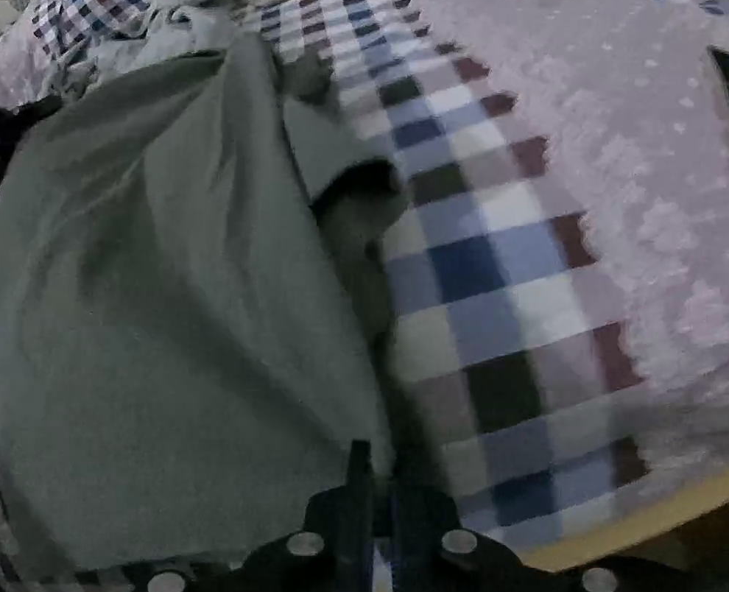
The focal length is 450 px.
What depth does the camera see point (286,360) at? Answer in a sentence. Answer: Point (286,360) has a depth from the camera of 16.9 centimetres.
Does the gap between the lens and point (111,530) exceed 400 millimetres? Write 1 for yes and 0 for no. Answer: 0
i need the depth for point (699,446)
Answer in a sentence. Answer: The z-distance from the camera to point (699,446) is 13.6 centimetres.
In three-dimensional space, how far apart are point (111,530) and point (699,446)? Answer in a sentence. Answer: In the real scene, point (111,530) and point (699,446) are separated by 23.9 centimetres, point to point.
